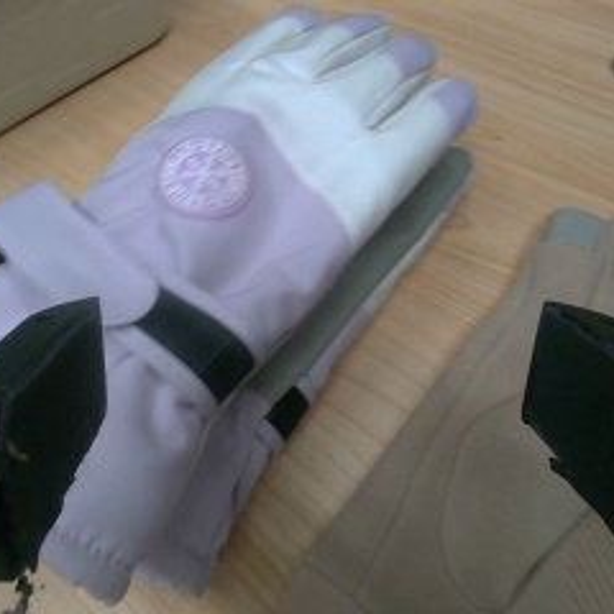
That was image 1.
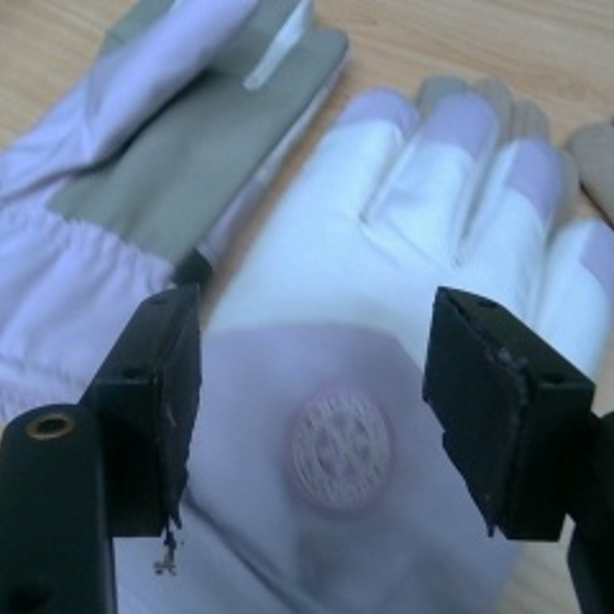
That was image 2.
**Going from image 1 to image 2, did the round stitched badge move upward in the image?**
no

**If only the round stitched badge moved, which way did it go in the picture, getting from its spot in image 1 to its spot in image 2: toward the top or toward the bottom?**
toward the bottom

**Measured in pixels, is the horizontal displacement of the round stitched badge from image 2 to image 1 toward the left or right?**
left

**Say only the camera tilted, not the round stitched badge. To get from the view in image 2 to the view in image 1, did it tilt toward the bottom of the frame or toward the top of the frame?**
toward the bottom of the frame

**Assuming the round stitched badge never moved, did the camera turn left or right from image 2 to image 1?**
right

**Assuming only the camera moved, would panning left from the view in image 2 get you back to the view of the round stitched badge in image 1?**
no

